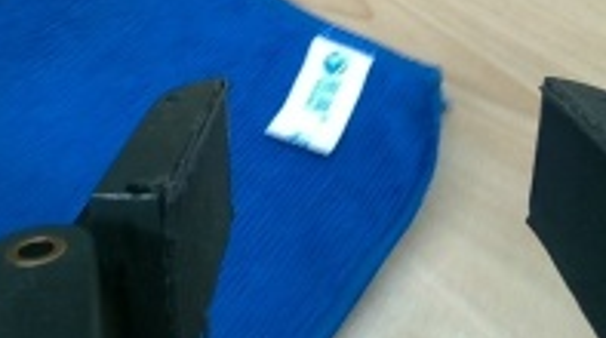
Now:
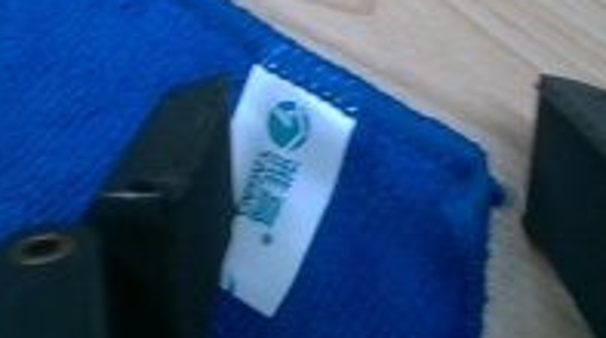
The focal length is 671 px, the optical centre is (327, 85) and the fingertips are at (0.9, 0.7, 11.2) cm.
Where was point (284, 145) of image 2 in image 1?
[333, 73]
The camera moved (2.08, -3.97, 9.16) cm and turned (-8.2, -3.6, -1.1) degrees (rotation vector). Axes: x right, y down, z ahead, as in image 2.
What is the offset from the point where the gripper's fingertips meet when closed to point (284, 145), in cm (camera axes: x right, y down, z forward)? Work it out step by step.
In image 1: (333, 73)
Lens distortion: small
Corrected for the turn = (333, 73) rotated by (8.2, 3.6, 1.1) degrees = (377, -24)
Parallax in y = -24 − 145 = -169 px
Pixels from centre = -24 − 85 = -109 px
Depth = (focal length × move down − pixels from centre × move ahead) ÷ parallax = (671 × (-3.97) − (-109) × 9.16) ÷ (-169) = (-2663.87 − (-998.44)) ÷ (-169) = -1665.43 ÷ (-169) = 9.9 cm
Right of the camera = (x − centre x) × depth ÷ focal length = (284 − 327) × 9.9 ÷ 671 = -0.6 cm
Down from the camera = (y − centre y) × depth ÷ focal length = (145 − 85) × 9.9 ÷ 671 = 0.9 cm
From the fingertips = (right, down, depth) − fingertips = (-0.6, 0.9, 9.9) − (0.9, 0.7, 11.2) = (-1.5, 0.2, -1.3) cm
Between the fingers? yes
